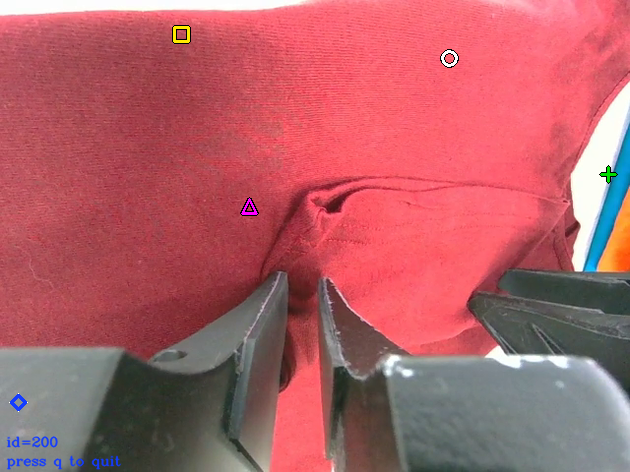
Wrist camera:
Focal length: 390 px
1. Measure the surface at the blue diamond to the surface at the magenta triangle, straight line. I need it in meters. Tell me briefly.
Straight line: 0.097 meters.
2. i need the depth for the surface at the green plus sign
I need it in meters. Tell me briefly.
Maybe 0.302 meters.
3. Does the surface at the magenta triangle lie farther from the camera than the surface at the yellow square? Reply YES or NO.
YES
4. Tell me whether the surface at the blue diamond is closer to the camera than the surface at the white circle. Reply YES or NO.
YES
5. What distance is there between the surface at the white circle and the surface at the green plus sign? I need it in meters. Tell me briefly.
Roughly 0.244 meters in a straight line.
